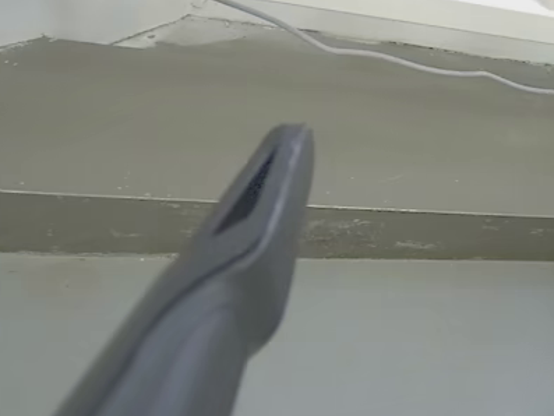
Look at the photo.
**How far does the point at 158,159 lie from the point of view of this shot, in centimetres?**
71.8 centimetres

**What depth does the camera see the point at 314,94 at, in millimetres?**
850 millimetres

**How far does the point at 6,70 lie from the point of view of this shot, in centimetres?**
78.3 centimetres

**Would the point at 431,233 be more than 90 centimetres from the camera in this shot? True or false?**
false

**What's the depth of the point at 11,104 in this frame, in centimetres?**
74.3 centimetres

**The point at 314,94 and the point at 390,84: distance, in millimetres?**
114 millimetres

